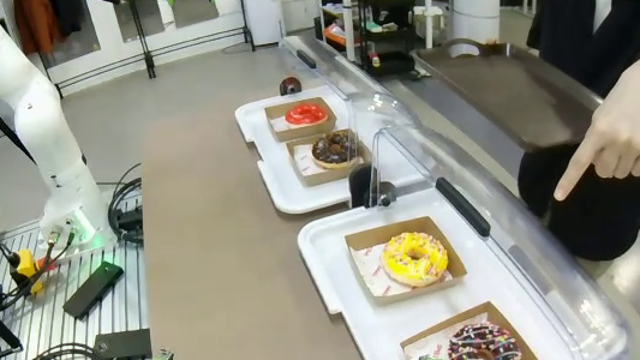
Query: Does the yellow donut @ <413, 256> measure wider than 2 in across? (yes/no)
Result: yes
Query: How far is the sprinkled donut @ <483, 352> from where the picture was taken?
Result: roughly 18.7 in
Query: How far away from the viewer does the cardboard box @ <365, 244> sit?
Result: roughly 25.9 in
